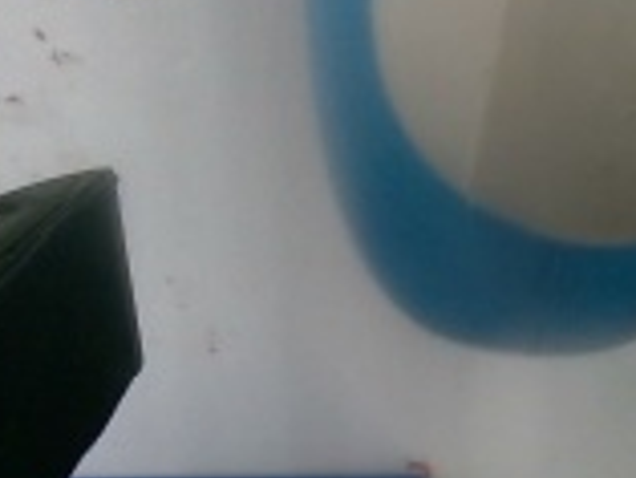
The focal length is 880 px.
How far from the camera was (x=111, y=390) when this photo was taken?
3.78 inches

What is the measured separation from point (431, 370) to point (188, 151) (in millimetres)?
120

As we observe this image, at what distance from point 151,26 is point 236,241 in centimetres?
8.1

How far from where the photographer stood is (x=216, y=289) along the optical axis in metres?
0.34

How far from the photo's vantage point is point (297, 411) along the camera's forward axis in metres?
0.35

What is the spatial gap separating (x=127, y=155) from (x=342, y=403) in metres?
0.12

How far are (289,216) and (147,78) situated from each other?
0.07m

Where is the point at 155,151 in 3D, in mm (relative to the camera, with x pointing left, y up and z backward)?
(55, 31, -323)

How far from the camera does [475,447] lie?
1.127 feet

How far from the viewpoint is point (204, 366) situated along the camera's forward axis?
352mm

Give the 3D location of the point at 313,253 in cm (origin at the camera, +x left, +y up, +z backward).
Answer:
(0.0, -0.5, -32.6)

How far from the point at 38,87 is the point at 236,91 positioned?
6.9 centimetres

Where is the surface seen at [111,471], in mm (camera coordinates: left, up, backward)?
(79, -92, -377)

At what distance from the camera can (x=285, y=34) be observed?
29.8 centimetres

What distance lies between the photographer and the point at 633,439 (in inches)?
13.00

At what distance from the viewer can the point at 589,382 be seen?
0.33 meters

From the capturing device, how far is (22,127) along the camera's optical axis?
0.33 m
